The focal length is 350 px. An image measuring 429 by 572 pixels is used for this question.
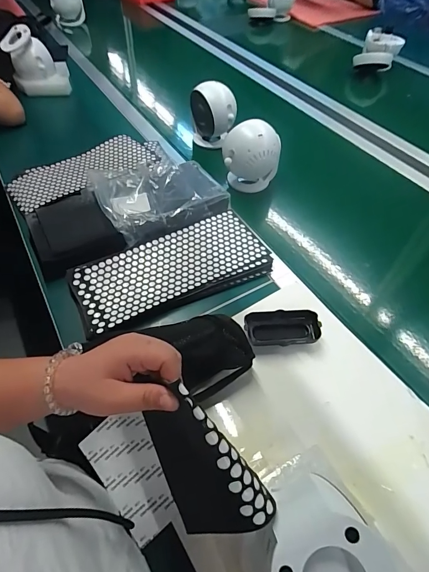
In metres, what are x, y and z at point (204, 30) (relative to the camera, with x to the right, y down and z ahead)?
(-0.038, -0.996, 1.349)

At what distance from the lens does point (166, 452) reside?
28.5cm

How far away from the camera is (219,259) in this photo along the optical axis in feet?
1.998

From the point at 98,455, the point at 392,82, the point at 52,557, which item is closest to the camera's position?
the point at 52,557

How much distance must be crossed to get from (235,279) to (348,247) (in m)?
0.649

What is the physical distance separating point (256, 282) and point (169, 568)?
0.399m

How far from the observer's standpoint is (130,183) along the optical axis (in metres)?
0.682

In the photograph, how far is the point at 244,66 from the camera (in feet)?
3.852

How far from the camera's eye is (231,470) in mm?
262

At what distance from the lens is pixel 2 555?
178 millimetres

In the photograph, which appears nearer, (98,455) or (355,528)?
(355,528)

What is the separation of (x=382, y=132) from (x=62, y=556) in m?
1.039

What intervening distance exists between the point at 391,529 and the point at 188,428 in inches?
11.22

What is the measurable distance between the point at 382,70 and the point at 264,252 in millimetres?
956

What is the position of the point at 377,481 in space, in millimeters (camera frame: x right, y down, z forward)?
(192, 230, 408)

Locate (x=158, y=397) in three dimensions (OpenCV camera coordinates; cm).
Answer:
(-4.3, 8.5, 26.5)

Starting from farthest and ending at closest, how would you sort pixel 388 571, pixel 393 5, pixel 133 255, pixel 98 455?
pixel 393 5, pixel 133 255, pixel 98 455, pixel 388 571

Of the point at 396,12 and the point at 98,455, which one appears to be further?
the point at 396,12

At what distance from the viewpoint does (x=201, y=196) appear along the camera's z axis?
647 mm

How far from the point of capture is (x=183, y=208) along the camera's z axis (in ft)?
2.087

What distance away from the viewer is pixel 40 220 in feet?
2.074

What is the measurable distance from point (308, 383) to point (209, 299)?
20.2 cm

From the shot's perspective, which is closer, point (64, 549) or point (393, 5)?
point (64, 549)
